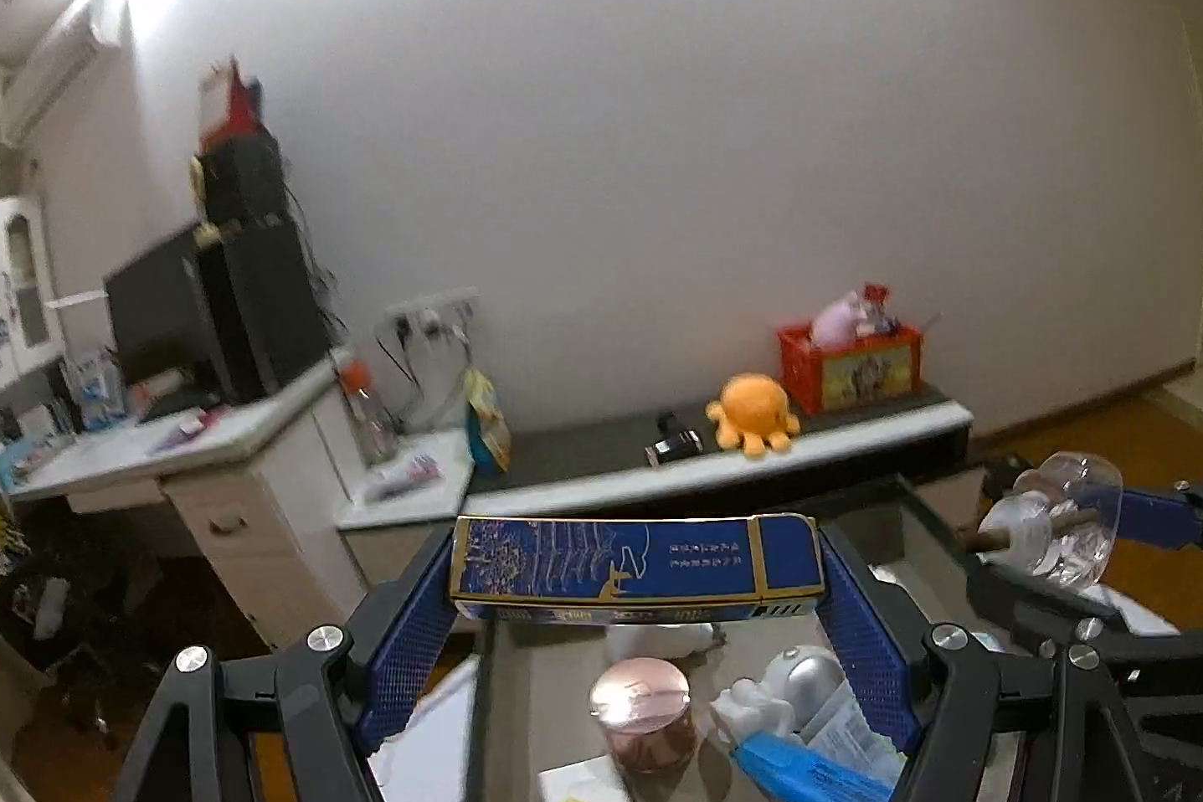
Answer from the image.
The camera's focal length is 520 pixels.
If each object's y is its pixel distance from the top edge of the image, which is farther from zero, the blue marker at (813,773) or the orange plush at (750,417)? The blue marker
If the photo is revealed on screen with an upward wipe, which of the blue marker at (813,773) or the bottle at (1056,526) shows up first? The blue marker
